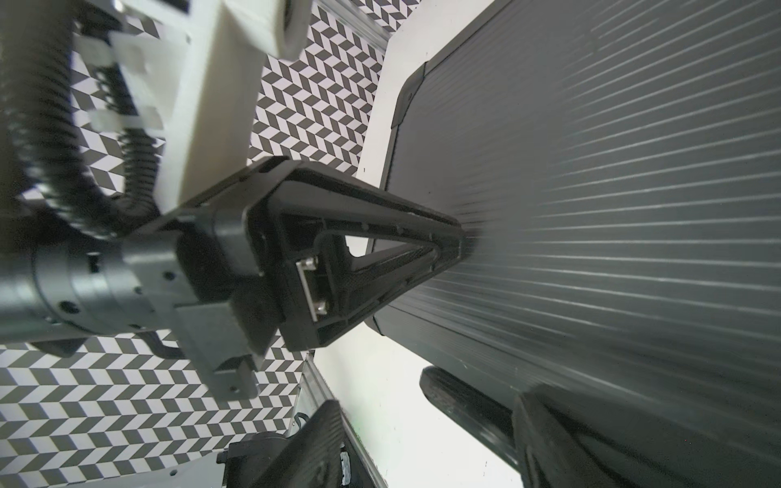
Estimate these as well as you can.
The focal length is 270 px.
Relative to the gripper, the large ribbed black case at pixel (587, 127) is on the right.
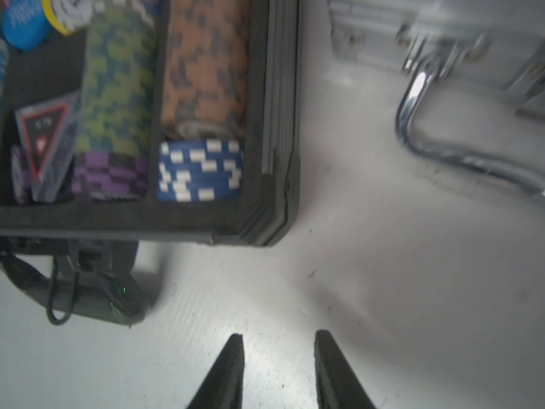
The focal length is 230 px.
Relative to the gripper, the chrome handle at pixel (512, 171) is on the right.
